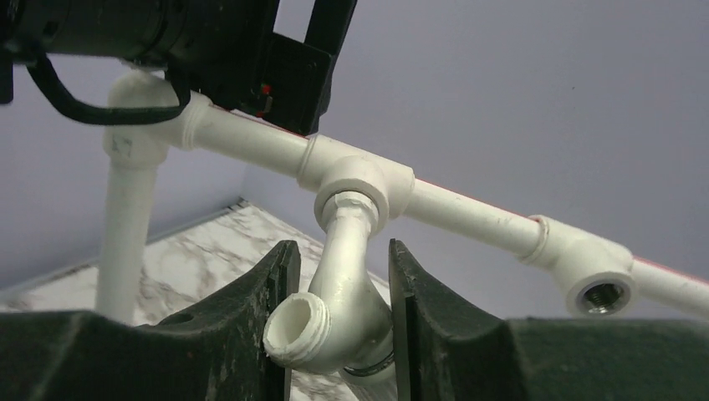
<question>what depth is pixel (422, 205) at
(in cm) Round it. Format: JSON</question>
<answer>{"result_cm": 20}</answer>
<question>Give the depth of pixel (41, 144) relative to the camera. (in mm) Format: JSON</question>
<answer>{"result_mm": 466}</answer>
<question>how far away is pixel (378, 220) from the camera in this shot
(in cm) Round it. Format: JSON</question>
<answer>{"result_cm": 17}</answer>
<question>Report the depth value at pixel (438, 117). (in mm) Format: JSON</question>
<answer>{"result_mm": 656}</answer>
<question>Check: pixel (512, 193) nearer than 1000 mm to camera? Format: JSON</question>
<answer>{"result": true}</answer>
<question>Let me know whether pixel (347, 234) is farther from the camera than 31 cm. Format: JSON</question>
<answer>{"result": false}</answer>
